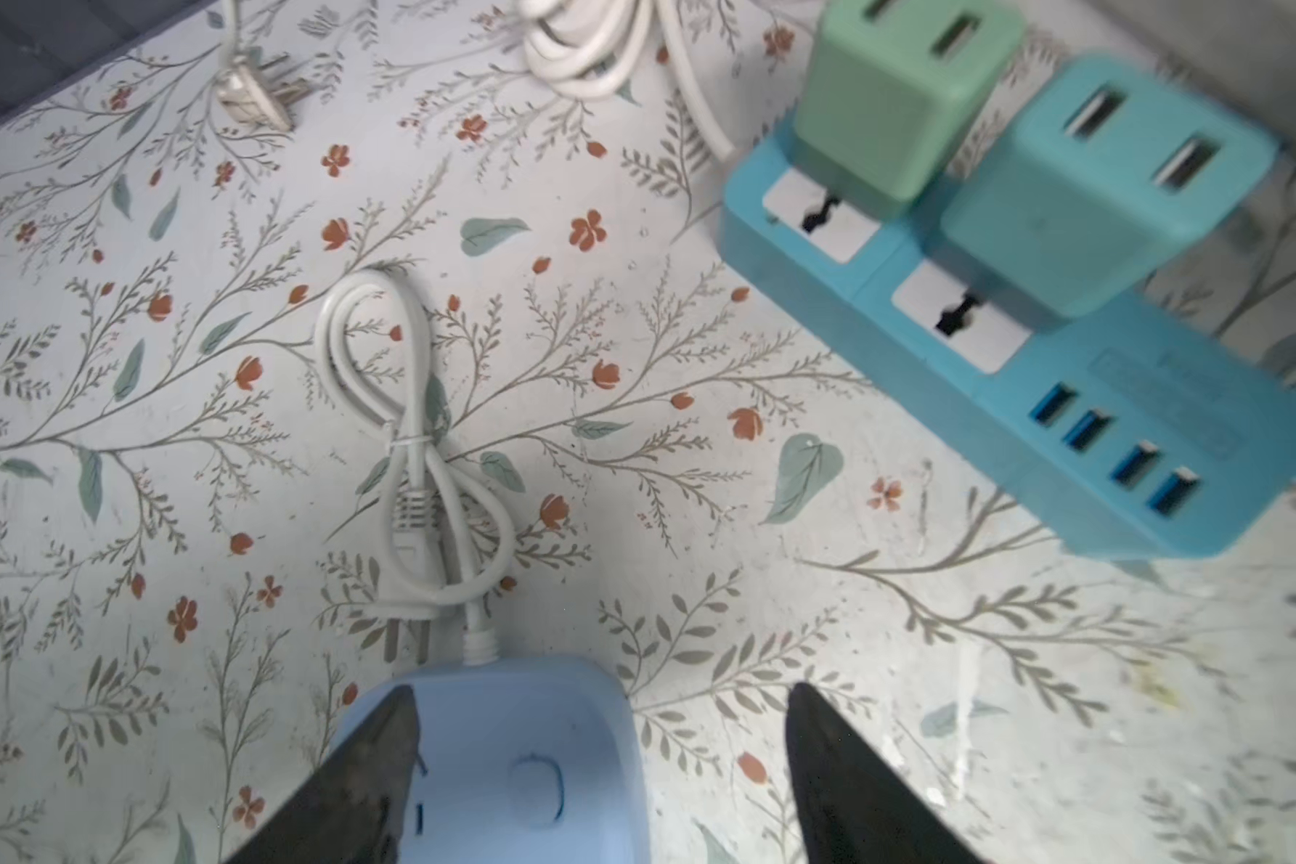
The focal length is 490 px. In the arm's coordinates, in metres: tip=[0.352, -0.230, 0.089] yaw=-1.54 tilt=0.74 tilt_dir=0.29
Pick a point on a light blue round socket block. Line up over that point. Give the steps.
Light blue round socket block: at (528, 794)
Going straight down, the gripper lands at: (647, 648)
Error right in the picture ≈ -0.030 m
Error up in the picture ≈ -0.031 m
Picture right, in the arm's axes = (cos(yaw), sin(yaw)) = (cos(-1.54), sin(-1.54)) = (0.031, -1.000)
Picture up, in the arm's axes = (-sin(yaw), cos(yaw)) = (1.000, 0.031)
Move = error right * picture right + error up * picture up = -0.030 * (0.031, -1.000) + (-0.031) * (1.000, 0.031) = (-0.032, 0.029) m
Target = tip + move = (0.352, -0.230) + (-0.032, 0.029) = (0.320, -0.201) m
Length of the move = sqrt((-0.032)^2 + 0.029^2) = 0.043 m
Lined up to begin with (within 0.02 m)? 0.043 >= 0.02, so no
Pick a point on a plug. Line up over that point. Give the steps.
Plug: at (911, 59)
Going straight down, the gripper lands at: (647, 648)
Error right in the picture ≈ 0.074 m
Error up in the picture ≈ 0.132 m
Picture right, in the arm's axes = (cos(yaw), sin(yaw)) = (cos(-1.54), sin(-1.54)) = (0.031, -1.000)
Picture up, in the arm's axes = (-sin(yaw), cos(yaw)) = (1.000, 0.031)
Move = error right * picture right + error up * picture up = 0.074 * (0.031, -1.000) + 0.132 * (1.000, 0.031) = (0.134, -0.070) m
Target = tip + move = (0.352, -0.230) + (0.134, -0.070) = (0.486, -0.300) m
Length of the move = sqrt(0.134^2 + (-0.070)^2) = 0.151 m
Lined up to begin with (within 0.02 m)? 0.151 >= 0.02, so no
